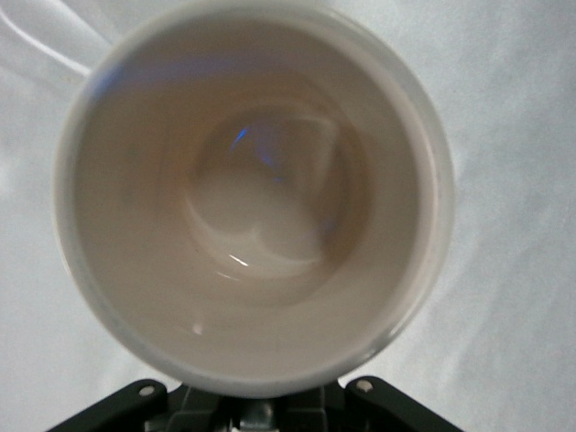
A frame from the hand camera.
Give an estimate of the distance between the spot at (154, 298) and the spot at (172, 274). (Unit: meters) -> Approximately 0.018 m
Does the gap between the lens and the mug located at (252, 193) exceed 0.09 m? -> Yes
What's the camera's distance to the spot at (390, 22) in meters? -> Approximately 0.191 m
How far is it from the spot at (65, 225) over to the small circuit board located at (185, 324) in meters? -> Small circuit board not visible
